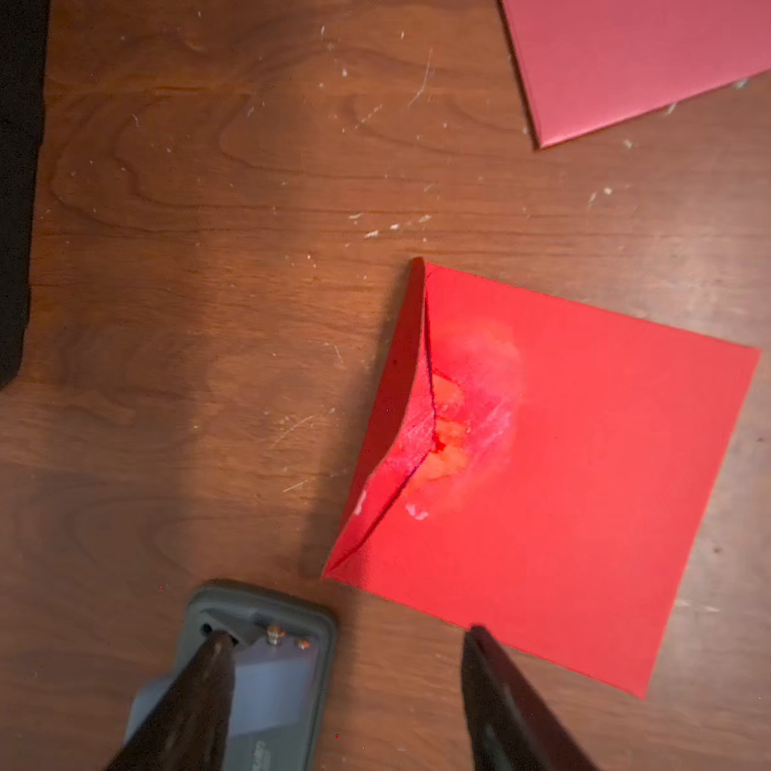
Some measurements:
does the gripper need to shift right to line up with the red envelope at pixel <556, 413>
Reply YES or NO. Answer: YES.
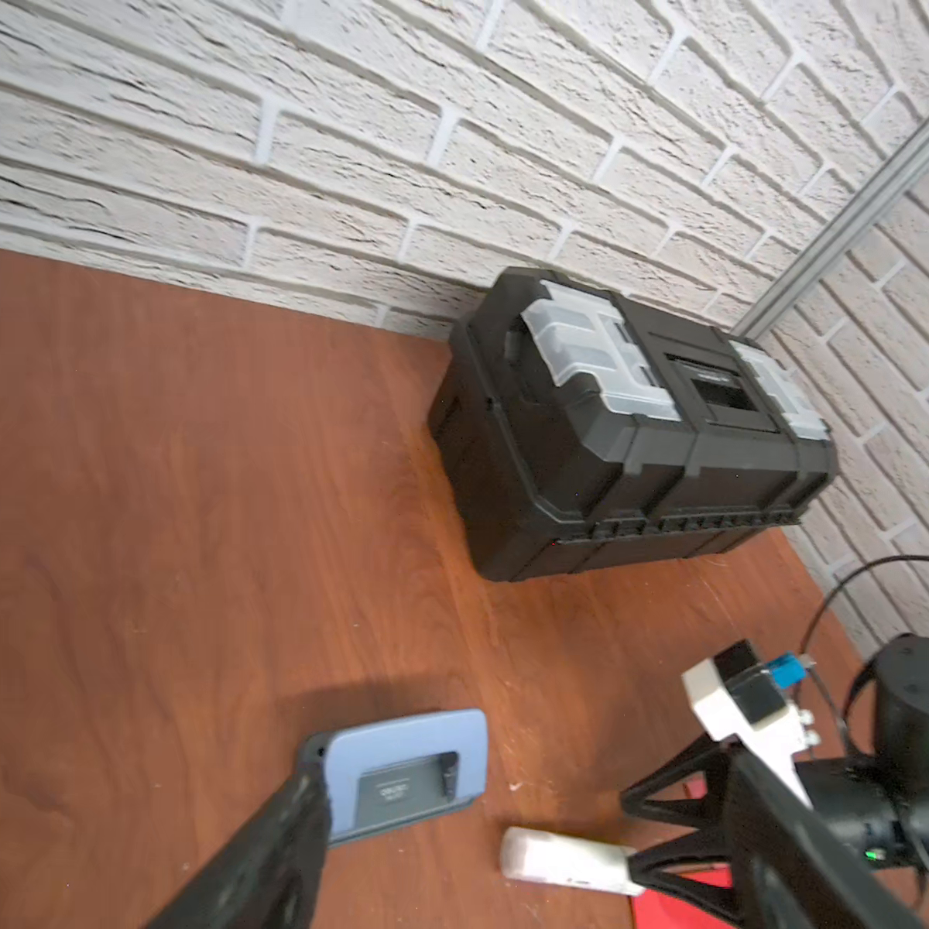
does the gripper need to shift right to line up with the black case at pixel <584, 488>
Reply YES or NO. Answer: YES.
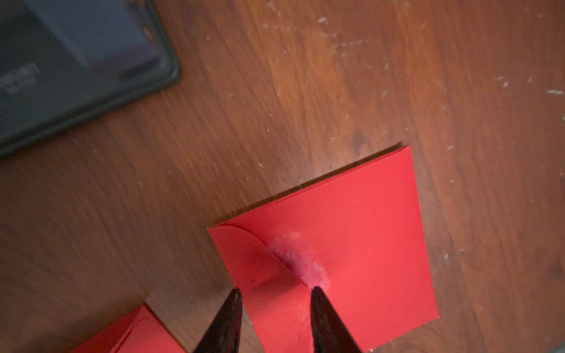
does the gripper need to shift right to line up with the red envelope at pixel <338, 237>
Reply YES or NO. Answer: YES.
